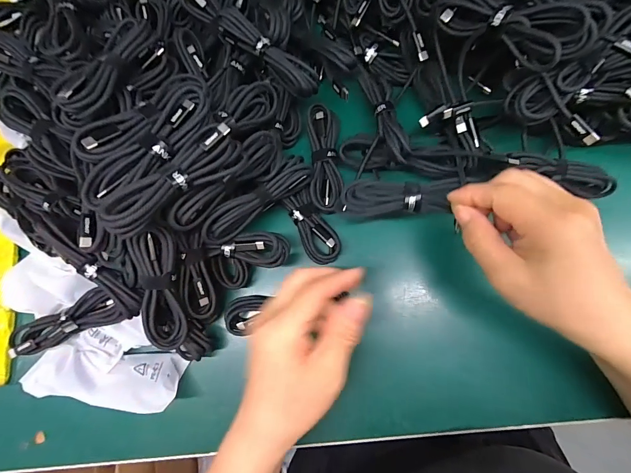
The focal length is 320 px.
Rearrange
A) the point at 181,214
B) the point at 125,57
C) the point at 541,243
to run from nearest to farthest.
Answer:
the point at 541,243
the point at 181,214
the point at 125,57

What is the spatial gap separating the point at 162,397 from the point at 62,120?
9.97 inches

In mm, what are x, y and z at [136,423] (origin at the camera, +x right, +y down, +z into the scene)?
(-172, 180, 304)

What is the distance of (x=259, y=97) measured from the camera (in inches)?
11.47

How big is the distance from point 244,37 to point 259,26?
3.8cm

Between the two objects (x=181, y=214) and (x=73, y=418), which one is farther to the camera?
(x=73, y=418)

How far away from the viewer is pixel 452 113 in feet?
0.890

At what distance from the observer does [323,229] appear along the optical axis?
304 mm

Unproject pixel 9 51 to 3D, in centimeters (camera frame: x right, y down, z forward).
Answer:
(-29.9, -18.0, 30.9)

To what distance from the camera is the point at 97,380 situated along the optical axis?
28.9cm

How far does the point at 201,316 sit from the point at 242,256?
64 mm

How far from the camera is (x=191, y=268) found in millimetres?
274

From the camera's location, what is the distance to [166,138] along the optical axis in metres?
0.235

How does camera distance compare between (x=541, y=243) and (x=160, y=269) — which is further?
(x=160, y=269)

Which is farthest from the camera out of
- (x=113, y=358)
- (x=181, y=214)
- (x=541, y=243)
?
(x=113, y=358)

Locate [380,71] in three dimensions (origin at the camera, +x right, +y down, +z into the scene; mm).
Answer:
(68, -173, 332)

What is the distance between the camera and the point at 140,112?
0.245 m

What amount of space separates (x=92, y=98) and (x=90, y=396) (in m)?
0.257

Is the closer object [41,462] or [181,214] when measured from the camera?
[181,214]

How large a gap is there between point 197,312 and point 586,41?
355mm

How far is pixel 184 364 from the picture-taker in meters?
0.307

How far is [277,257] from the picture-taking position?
27.3cm

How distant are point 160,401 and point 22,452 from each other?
0.567ft
